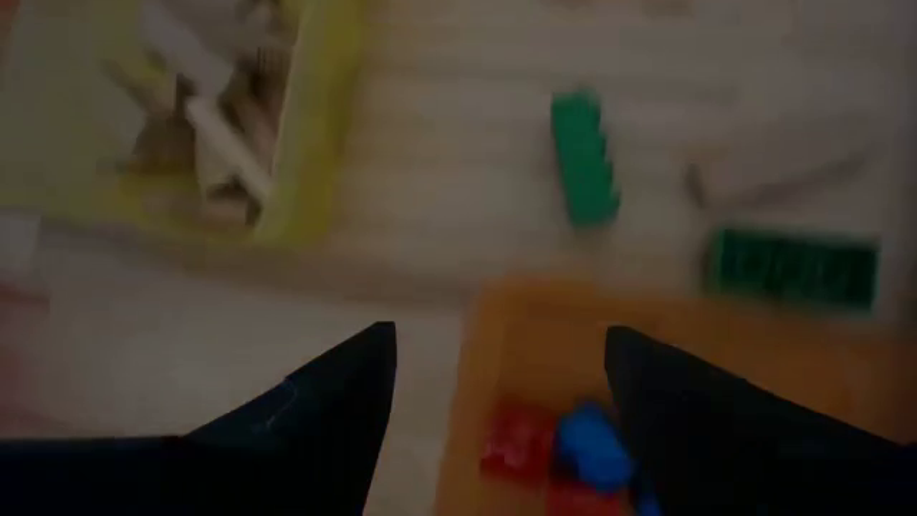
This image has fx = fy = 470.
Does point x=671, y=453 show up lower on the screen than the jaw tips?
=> Yes.
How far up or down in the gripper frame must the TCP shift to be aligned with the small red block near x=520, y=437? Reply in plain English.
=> In the tool frame, the vertical correction needed to align with the small red block near x=520, y=437 is 0.107 m down.
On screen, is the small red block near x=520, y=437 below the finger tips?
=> Yes.
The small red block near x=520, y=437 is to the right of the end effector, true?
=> yes
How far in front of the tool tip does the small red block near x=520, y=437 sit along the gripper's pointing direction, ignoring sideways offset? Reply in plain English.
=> For the fingertips to be even with the small red block near x=520, y=437, the arm must advance 0.088 m.
